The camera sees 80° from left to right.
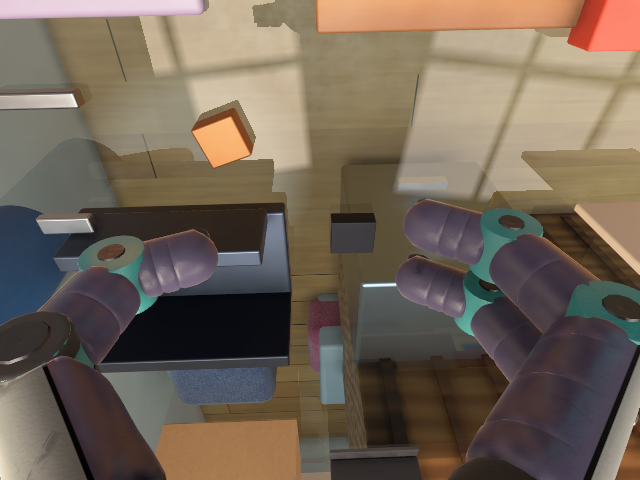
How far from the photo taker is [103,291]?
0.09 meters

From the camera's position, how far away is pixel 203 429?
0.56 m

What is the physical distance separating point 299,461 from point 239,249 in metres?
0.48

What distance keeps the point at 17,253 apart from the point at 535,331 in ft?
1.17

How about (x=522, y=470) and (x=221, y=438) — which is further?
(x=221, y=438)

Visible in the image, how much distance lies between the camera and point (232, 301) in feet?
1.22

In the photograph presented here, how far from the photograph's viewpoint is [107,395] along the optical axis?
0.07 metres

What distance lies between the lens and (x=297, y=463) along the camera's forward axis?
0.56 m

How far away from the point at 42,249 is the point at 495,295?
1.160 ft

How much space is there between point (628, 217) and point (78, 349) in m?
0.41

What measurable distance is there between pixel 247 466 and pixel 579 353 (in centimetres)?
56.7

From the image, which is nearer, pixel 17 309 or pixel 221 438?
pixel 17 309

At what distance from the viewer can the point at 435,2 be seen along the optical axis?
0.24 m

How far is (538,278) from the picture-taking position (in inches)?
2.98

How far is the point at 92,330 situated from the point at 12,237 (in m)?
0.30

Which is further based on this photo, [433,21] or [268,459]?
[268,459]

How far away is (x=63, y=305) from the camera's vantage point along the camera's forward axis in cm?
8.0

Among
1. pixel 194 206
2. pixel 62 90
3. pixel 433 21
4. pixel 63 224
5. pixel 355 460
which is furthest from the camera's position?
pixel 355 460

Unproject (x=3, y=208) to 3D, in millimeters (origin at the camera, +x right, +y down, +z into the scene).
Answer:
(-270, -27, 325)

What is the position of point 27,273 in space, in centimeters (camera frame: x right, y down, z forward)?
(-22.8, 2.6, 29.8)

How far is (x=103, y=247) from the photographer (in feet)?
0.32

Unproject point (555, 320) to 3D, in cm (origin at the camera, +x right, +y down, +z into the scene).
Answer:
(4.4, 1.5, 7.2)

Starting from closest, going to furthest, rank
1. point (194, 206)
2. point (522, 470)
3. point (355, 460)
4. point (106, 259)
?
point (522, 470)
point (106, 259)
point (194, 206)
point (355, 460)
